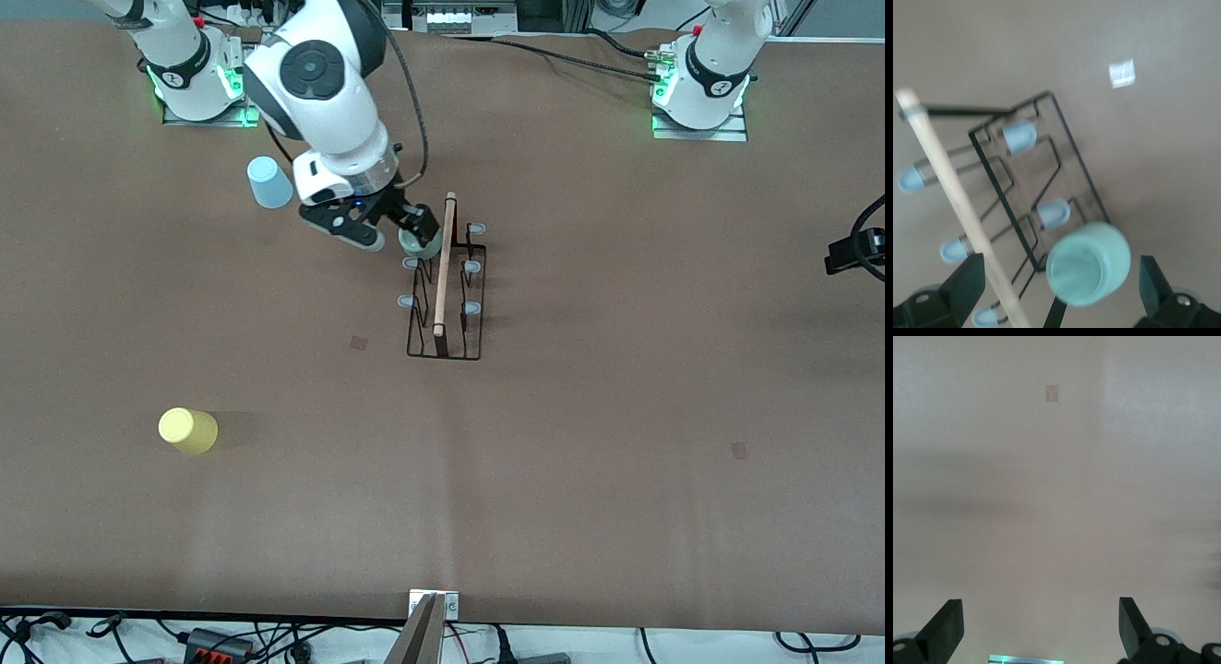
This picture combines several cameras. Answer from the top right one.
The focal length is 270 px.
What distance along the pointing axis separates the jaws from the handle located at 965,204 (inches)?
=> ~1.1 in.
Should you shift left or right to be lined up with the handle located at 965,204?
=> Left.
